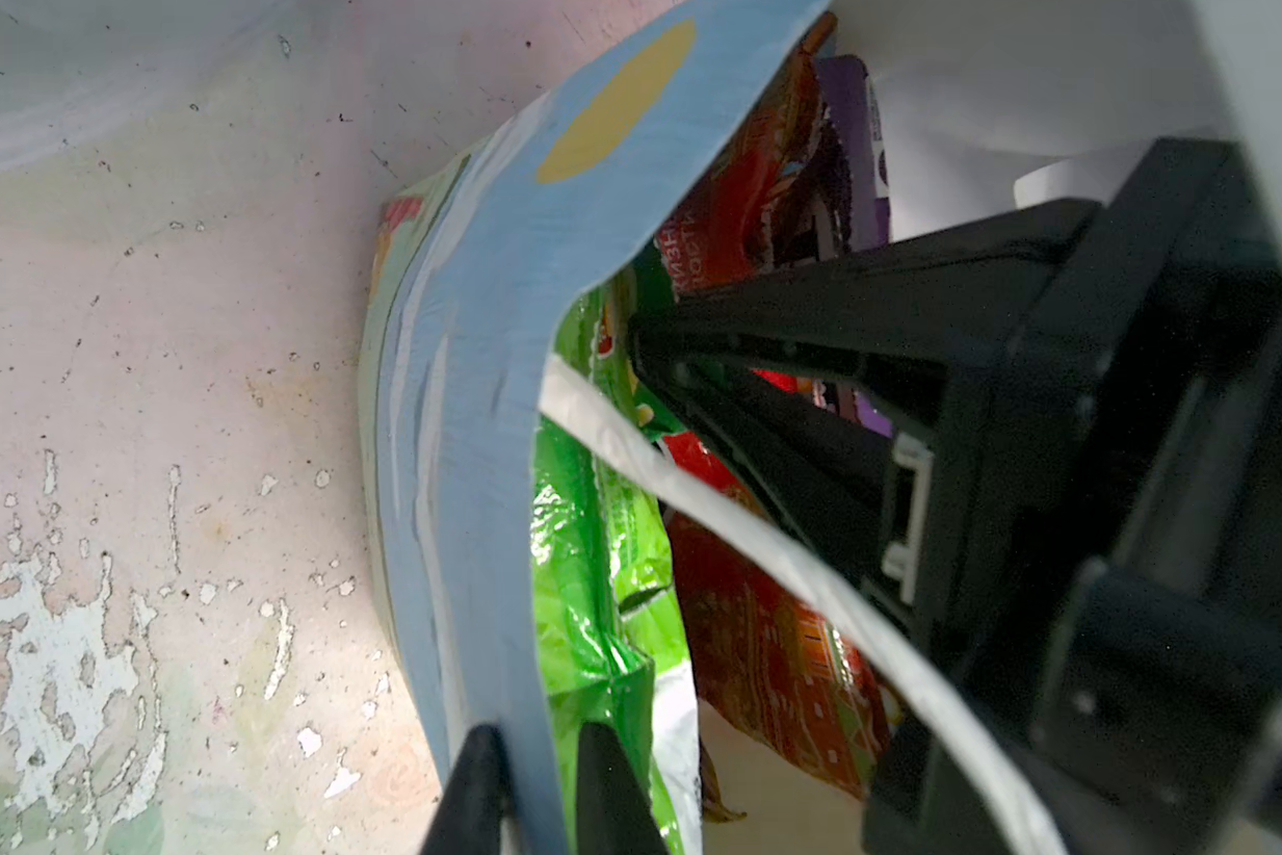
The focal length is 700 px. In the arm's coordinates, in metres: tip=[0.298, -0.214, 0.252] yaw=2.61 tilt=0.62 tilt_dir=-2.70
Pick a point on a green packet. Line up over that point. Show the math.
Green packet: pixel (606, 606)
Where the gripper would land: (538, 734)
Error right in the image ≈ 0.027 m
Error up in the image ≈ 0.004 m
Image right, in the arm's axes = (cos(yaw), sin(yaw)) = (cos(2.61), sin(2.61)) = (-0.862, 0.507)
Image up, in the arm's axes = (-sin(yaw), cos(yaw)) = (-0.507, -0.862)
Move = error right × image right + error up × image up = 0.027 × (-0.862, 0.507) + 0.004 × (-0.507, -0.862) = (-0.025, 0.010) m
Goal = tip + move = (0.298, -0.214) + (-0.025, 0.010) = (0.273, -0.204) m
Length of the move = √((-0.025)² + 0.010²) = 0.027 m
Lined up before the move (within 0.02 m)? 0.027 ≥ 0.02, so no
